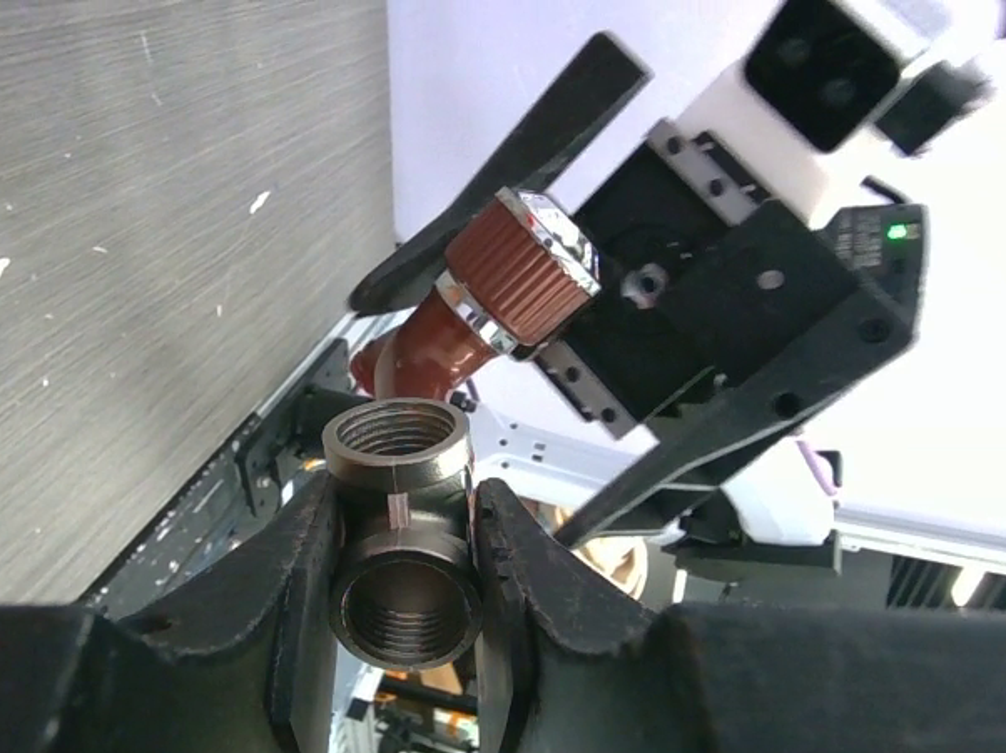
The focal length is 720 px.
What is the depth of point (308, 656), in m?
0.096
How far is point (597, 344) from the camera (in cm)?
26.0
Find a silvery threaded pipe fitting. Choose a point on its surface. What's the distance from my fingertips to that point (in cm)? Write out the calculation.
Where the fingertips would meet: at (400, 491), depth ≈ 14.9 cm
Silvery threaded pipe fitting: at (405, 601), depth ≈ 11.9 cm
Ahead = object depth − fingertip depth = 11.9 − 14.9 = -3.0 cm
Right of the fingertips ≈ 0.1 cm
Down from the fingertips ≈ 1.5 cm
Straight-line distance = √(ahead² + right² + down²) = √((-3.0)² + 0.1² + 1.5²) = 3.4 cm
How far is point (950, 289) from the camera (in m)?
0.691
